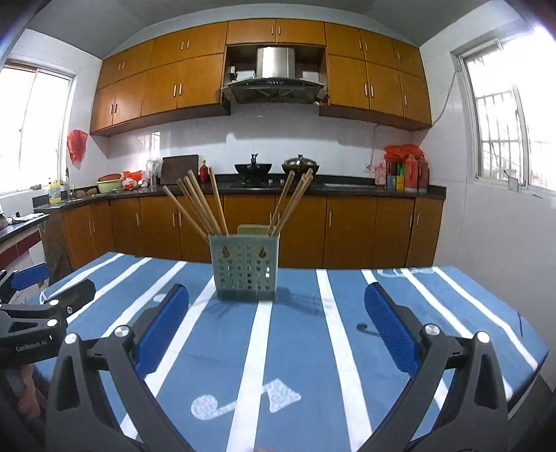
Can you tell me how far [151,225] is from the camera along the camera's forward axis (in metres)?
1.56

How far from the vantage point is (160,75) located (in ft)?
4.66

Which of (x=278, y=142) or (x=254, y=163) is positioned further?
(x=278, y=142)

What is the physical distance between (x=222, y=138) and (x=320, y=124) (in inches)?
38.75

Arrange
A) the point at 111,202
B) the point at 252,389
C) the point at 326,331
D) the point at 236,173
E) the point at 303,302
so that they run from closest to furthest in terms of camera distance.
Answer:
1. the point at 252,389
2. the point at 326,331
3. the point at 303,302
4. the point at 111,202
5. the point at 236,173

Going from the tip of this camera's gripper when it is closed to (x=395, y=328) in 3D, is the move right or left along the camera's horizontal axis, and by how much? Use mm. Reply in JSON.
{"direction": "right", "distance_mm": 50}

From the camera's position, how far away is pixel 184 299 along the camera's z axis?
10.7cm

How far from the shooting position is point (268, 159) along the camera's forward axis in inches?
78.91

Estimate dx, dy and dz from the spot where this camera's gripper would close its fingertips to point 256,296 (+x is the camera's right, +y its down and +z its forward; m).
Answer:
(-0.043, 0.106, 0.295)

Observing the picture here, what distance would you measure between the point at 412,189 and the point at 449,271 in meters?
1.47

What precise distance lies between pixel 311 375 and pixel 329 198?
4.598 ft

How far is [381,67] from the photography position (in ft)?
4.66

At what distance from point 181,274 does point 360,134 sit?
210.6 cm

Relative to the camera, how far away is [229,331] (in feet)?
1.07

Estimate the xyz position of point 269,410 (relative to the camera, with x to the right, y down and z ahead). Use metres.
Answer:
(-0.009, 0.216, 0.184)

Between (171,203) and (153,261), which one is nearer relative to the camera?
(153,261)

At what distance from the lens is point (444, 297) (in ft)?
1.27

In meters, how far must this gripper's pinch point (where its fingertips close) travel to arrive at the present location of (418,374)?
0.10

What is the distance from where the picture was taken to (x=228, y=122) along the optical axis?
6.283ft

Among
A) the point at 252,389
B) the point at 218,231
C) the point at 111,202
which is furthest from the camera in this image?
the point at 111,202

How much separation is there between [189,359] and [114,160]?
8.940ft

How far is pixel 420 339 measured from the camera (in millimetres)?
61

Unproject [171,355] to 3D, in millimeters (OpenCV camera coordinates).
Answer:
(-160, 195, 254)

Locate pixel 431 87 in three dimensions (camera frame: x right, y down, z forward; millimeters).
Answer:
(1572, -1419, 1376)

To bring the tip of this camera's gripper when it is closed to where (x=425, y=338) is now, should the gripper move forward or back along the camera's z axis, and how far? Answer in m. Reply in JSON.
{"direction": "back", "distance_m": 0.070}

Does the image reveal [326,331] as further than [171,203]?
No

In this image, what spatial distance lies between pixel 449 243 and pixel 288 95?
78.31 inches
